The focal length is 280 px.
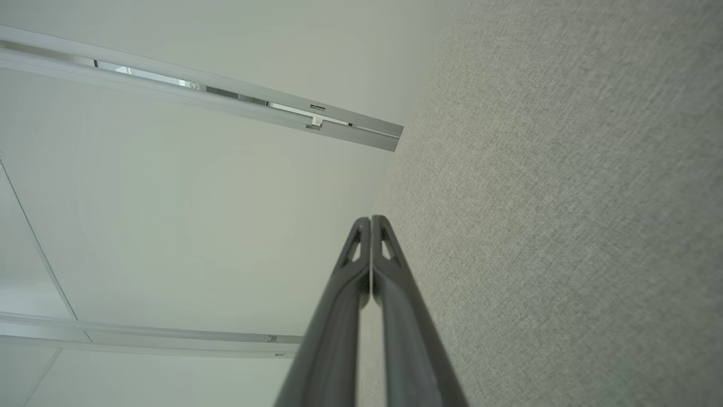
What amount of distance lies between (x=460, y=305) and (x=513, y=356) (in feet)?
0.169

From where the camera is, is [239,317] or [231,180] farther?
[239,317]

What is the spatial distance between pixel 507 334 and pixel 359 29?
2.052 feet

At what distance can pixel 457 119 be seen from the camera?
261 mm

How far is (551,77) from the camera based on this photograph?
0.554ft

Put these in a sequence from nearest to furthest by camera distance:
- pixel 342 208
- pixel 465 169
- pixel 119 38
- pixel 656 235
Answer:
1. pixel 656 235
2. pixel 465 169
3. pixel 119 38
4. pixel 342 208

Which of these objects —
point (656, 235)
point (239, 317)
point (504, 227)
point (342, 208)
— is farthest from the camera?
point (239, 317)

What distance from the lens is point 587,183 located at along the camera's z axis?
0.138 meters

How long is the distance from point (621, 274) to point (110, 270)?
1284mm

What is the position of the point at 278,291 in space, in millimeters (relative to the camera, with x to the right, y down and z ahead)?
(-311, 344, 1070)

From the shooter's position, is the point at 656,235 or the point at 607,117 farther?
the point at 607,117

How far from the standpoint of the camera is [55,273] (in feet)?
2.859

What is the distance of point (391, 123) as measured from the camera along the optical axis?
724 mm

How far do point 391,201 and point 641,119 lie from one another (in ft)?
0.930

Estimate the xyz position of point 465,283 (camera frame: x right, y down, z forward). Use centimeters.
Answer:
(7.9, 6.1, 20.9)

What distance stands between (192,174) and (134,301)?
654 millimetres

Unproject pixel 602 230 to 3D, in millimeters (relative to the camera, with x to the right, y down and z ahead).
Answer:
(114, 13, 129)

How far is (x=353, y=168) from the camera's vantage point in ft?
2.590

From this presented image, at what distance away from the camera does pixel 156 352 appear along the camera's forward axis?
1134 mm

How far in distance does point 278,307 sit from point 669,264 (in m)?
1.185

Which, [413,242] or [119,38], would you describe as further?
[119,38]

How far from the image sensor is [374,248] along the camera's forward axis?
8.7 centimetres

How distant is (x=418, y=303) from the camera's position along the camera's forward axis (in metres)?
0.067
